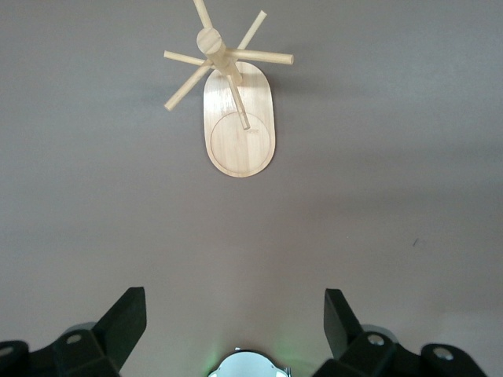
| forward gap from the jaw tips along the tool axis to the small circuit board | no small circuit board in this image |
| pixel of the rack | (236, 103) |
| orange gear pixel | can't see any orange gear |
